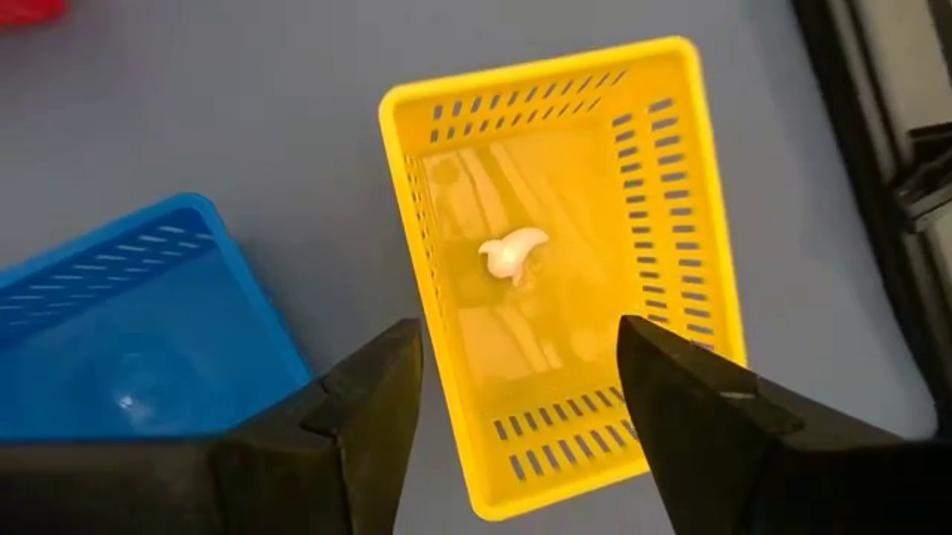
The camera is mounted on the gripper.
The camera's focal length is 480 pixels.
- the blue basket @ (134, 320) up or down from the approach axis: down
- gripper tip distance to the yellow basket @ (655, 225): 12 centimetres
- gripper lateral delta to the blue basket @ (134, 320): 15 centimetres left
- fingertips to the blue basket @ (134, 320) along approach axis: 8 centimetres
